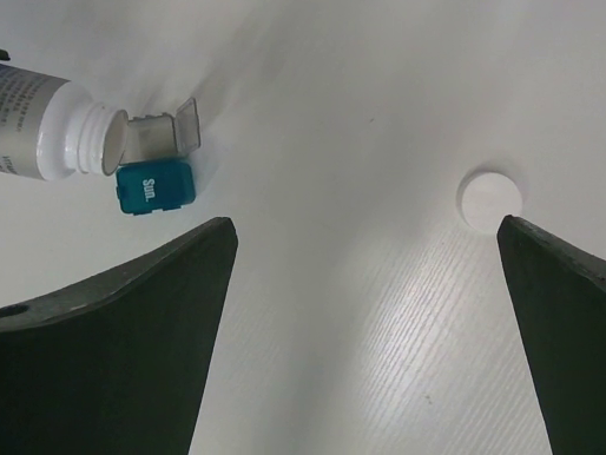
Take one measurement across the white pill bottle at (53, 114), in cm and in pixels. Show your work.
Real span ~ 4.9 cm
Endpoints: (43, 179), (60, 79)
Apparent span = sqrt((60 - 43)**2 + (179 - 79)**2) = 101 px
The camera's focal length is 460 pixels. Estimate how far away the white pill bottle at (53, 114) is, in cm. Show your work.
Distance from the camera = focal length * real span / apparent span = 460 * 4.9 / 101 = 22.3 cm
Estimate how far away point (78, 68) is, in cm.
29.7
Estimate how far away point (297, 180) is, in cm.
29.6
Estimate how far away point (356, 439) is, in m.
0.294
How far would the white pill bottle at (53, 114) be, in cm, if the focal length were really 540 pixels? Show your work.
Distance from the camera = focal length * real span / apparent span = 540 * 4.9 / 101 = 26.2 cm
